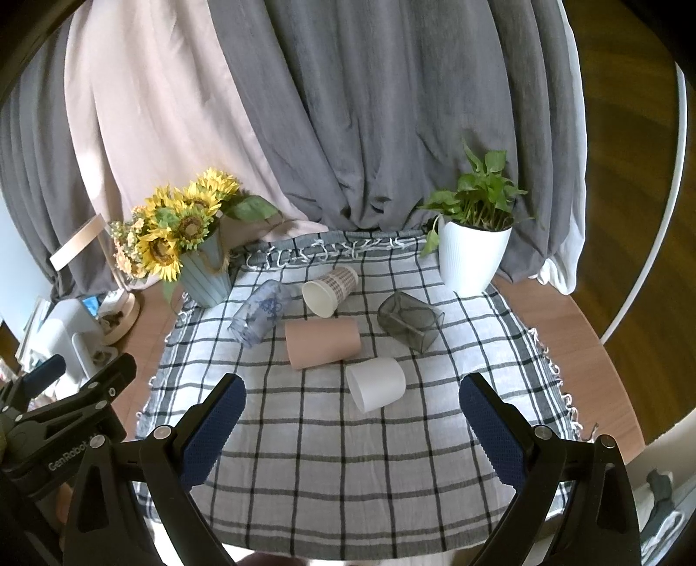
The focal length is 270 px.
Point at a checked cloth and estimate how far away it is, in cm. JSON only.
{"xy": [348, 479], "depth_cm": 28.1}
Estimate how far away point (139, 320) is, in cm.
53.7
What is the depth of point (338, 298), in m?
0.47
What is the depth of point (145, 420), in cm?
33.6
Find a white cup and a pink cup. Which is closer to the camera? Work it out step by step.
White cup: pixel (376, 383), depth ≈ 32.0 cm
Pink cup: pixel (322, 341), depth ≈ 38.0 cm
Compare the depths: 32.0 < 38.0
Closer: white cup
